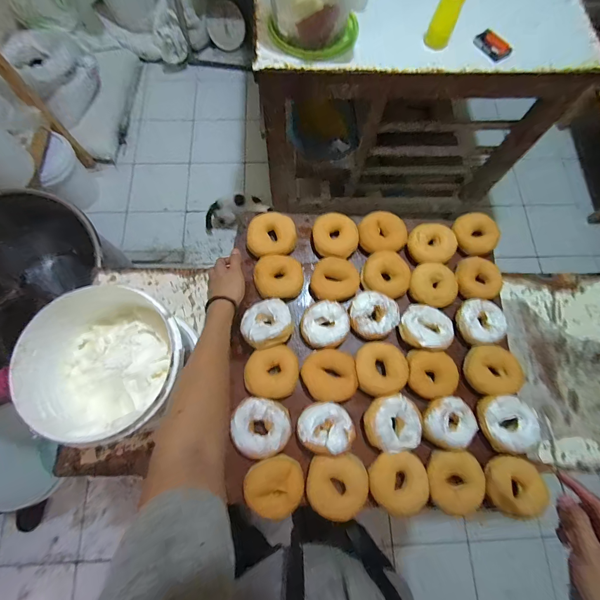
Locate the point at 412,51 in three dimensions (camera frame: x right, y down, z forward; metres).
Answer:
(0.541, -1.196, 1.465)

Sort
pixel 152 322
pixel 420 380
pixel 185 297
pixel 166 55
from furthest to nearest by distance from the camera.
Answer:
pixel 166 55 → pixel 185 297 → pixel 420 380 → pixel 152 322

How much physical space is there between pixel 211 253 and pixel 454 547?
5.623 ft

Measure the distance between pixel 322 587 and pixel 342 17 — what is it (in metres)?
1.20

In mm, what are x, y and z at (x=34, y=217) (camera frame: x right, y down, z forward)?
(-995, -310, 1143)

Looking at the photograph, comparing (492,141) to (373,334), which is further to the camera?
(492,141)

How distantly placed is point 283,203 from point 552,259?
1.53 metres

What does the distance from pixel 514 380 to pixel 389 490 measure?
0.32m

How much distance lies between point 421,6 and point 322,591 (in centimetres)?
200.5

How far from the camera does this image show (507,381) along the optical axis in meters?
0.58

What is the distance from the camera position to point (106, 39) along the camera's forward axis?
1.94m

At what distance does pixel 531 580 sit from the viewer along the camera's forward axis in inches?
47.20

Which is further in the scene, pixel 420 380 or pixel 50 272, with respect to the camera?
pixel 50 272

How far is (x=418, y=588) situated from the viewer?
122.1 centimetres

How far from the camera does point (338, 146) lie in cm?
120.4

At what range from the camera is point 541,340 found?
639 millimetres

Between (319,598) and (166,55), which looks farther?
(166,55)

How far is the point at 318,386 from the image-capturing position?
0.58 metres

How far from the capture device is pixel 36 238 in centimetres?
114.9

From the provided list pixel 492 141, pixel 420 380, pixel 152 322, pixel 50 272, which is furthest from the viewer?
pixel 492 141

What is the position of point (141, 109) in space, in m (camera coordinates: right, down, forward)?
(-1.000, -1.203, 1.925)

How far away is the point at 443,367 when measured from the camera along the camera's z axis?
579 millimetres

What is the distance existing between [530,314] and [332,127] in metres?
1.04
